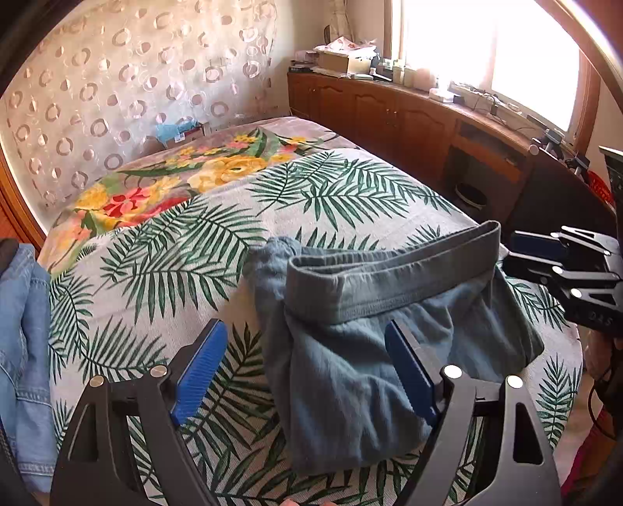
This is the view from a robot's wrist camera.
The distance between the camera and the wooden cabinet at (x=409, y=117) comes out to 40.4 inches.
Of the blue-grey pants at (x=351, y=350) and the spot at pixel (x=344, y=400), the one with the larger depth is the blue-grey pants at (x=351, y=350).
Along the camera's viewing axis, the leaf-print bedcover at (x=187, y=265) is 7.9 inches out.
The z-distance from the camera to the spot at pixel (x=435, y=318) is 5.8 inches.
